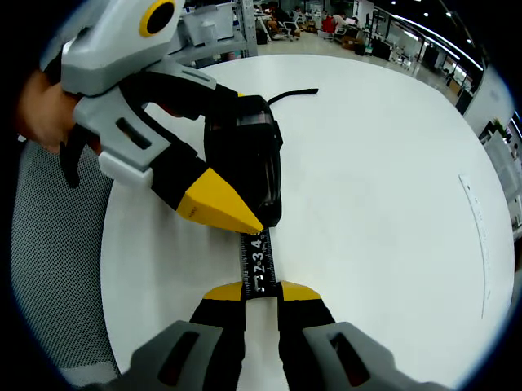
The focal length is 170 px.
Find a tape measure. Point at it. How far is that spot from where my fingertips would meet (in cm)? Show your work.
Where the fingertips would meet: pixel (268, 280), depth ≈ 12.5 cm
Tape measure: pixel (258, 270), depth ≈ 11.4 cm
Ahead = object depth − fingertip depth = 11.4 − 12.5 = -1.1 cm
Right of the fingertips ≈ -0.8 cm
Down from the fingertips ≈ -1.4 cm
Straight-line distance = √(ahead² + right² + down²) = √((-1.1)² + (-0.8)² + (-1.4)²) = 2.0 cm
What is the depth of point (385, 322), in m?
0.10
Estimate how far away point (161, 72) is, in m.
0.08
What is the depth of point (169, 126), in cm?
22.2
